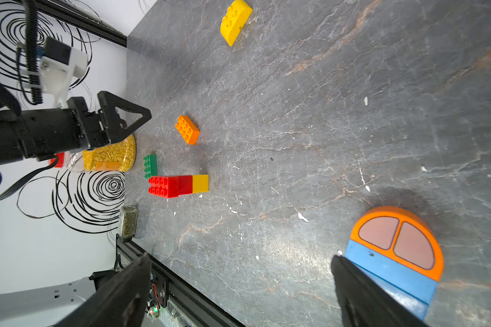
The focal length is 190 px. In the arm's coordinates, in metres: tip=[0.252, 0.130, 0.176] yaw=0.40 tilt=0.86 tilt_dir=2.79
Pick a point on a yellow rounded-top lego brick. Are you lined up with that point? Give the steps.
Yellow rounded-top lego brick: at (238, 11)
Going straight down, the gripper lands at: (333, 216)
Offset right in the picture ≈ -0.129 m
Offset up in the picture ≈ 0.299 m
Picture right, in the arm's axes = (cos(yaw), sin(yaw)) = (cos(0.40), sin(0.40)) = (0.921, 0.389)
Picture up, in the arm's axes = (-sin(yaw), cos(yaw)) = (-0.389, 0.921)
Move = offset right × picture right + offset up × picture up = -0.129 × (0.921, 0.389) + 0.299 × (-0.389, 0.921) = (-0.235, 0.225) m
Target = tip + move = (0.252, 0.130) + (-0.235, 0.225) = (0.017, 0.355) m
Length of the move = √((-0.235)² + 0.225²) = 0.325 m
Lined up (within 0.02 m)? 0.325 ≥ 0.02, so no
